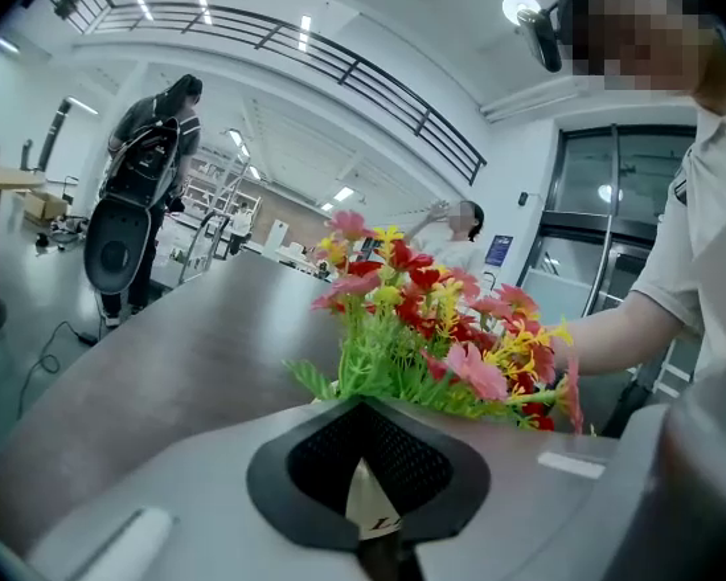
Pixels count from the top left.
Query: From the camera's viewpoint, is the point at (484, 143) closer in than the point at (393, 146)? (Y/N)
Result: N
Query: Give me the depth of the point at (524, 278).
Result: 2.34 m
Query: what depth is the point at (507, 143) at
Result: 2.75 m
